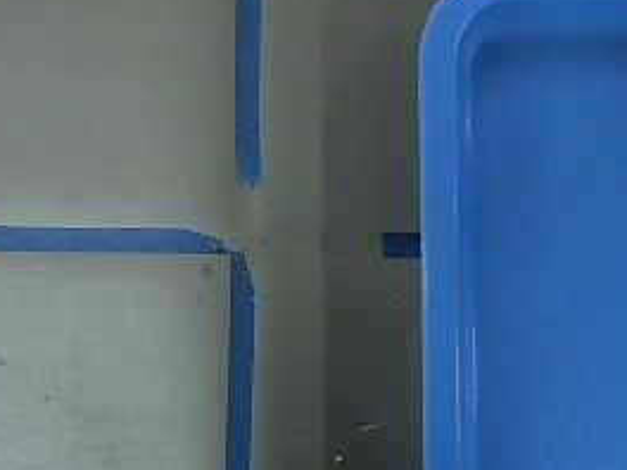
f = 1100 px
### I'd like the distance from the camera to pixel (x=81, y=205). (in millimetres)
444 millimetres.

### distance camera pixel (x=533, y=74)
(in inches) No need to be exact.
18 inches.

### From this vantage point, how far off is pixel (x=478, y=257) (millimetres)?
452 millimetres.

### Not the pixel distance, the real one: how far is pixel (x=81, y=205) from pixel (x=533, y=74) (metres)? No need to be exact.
0.19 metres.

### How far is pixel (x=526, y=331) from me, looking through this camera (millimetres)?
456 millimetres.

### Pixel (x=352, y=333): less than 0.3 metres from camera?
No.

